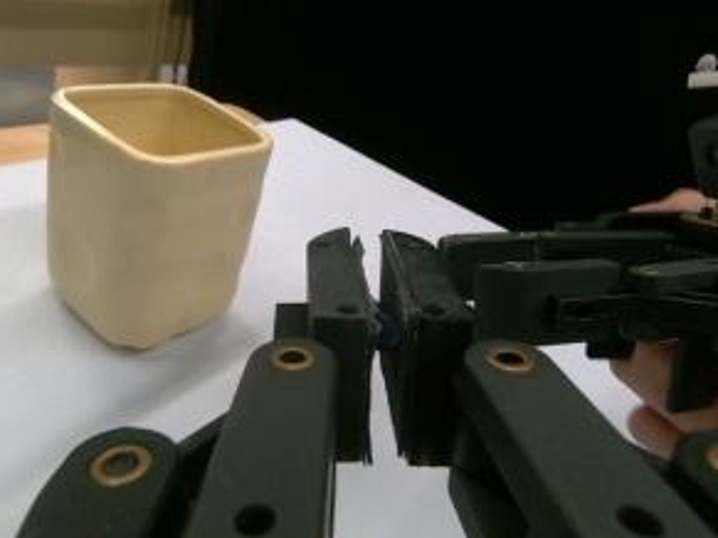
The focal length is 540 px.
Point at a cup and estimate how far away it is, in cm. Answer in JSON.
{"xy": [176, 218], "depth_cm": 23.2}
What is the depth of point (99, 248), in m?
0.242
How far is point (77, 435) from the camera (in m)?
0.230
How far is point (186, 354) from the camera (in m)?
0.286
